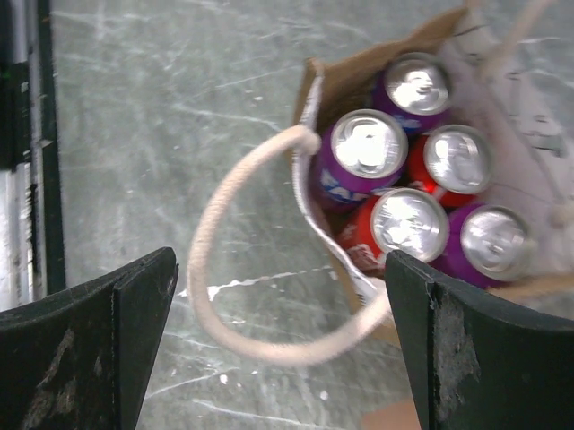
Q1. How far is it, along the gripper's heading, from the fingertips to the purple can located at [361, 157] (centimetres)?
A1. 11.0 cm

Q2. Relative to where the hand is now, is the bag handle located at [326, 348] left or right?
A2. right

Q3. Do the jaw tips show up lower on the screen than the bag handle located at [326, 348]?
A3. no

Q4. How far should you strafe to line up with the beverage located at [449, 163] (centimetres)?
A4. 11.8 cm right

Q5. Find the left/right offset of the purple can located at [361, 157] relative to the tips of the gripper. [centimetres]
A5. 5.2 cm right

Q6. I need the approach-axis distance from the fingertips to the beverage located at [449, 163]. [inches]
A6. 4.4 in

